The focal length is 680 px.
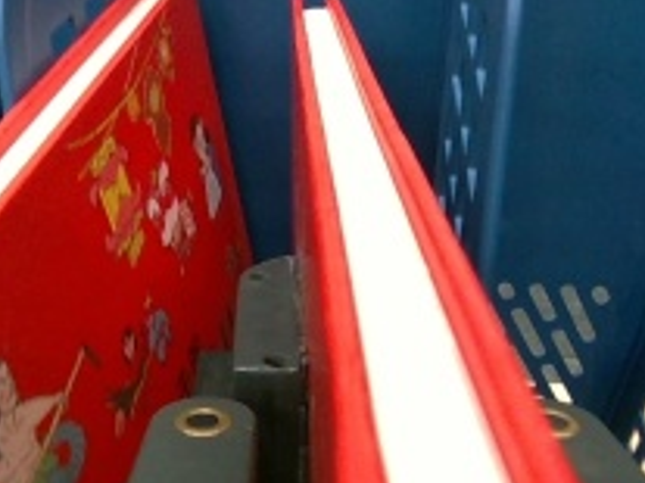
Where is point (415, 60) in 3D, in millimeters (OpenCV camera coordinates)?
(26, -51, 195)

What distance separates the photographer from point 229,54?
0.20 meters

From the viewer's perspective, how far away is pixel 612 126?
0.668 feet

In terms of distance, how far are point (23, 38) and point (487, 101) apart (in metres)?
0.08

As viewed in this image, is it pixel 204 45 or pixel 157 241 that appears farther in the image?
pixel 204 45

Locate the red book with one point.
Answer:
(397,366)

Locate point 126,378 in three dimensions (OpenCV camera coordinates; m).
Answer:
(-0.037, 0.026, 0.124)

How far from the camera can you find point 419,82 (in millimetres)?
198

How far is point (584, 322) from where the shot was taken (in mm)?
252

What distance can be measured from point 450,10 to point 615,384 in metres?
0.17

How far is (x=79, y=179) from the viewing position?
0.11 m

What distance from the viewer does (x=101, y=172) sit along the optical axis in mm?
119

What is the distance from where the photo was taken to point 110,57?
131mm

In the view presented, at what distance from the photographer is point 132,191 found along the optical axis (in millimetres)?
131

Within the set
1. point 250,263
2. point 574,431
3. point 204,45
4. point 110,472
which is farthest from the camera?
point 250,263

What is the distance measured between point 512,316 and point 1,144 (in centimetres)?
19.5

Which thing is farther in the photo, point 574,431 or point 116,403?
point 116,403

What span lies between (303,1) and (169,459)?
5.90 inches
